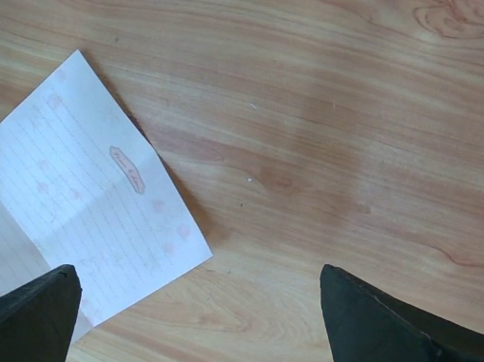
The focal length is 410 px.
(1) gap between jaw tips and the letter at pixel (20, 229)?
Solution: roughly 0.174 meters
